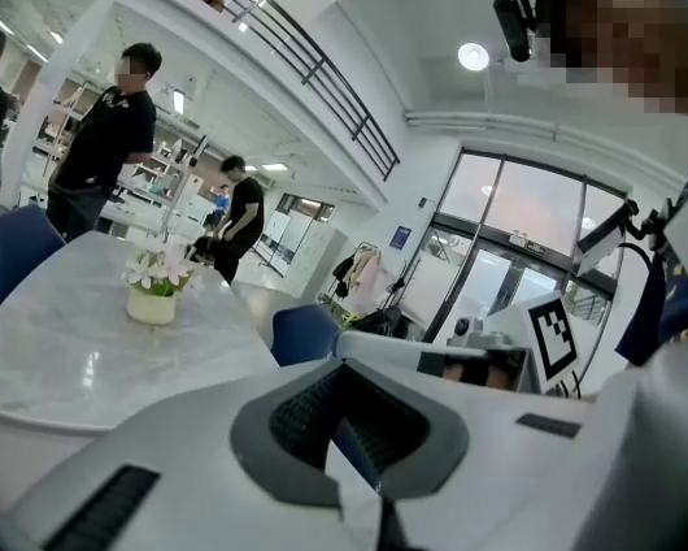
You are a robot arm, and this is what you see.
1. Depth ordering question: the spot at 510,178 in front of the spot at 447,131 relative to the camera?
yes
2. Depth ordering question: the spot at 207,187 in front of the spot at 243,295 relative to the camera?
no
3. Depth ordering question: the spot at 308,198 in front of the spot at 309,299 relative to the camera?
no
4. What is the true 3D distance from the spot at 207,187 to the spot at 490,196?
6.86 m
